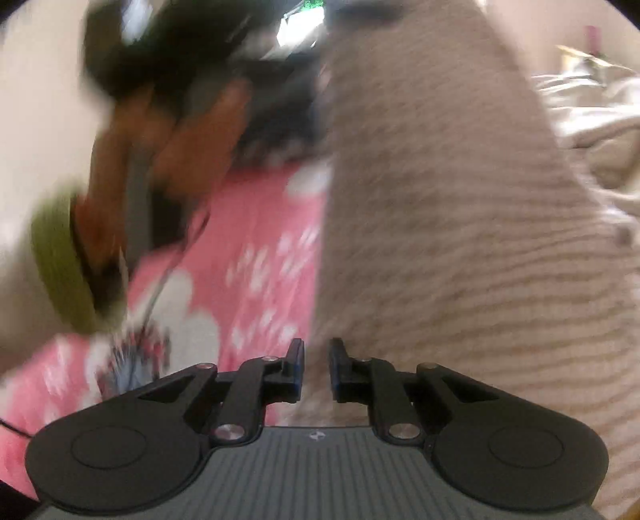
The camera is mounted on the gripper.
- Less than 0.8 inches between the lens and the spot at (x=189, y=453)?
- No.
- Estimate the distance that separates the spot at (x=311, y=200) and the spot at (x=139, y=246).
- About 8.6 inches.
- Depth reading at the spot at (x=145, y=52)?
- About 3.9 inches.
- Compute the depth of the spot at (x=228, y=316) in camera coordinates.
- About 9.6 inches.
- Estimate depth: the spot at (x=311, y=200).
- About 12.7 inches.
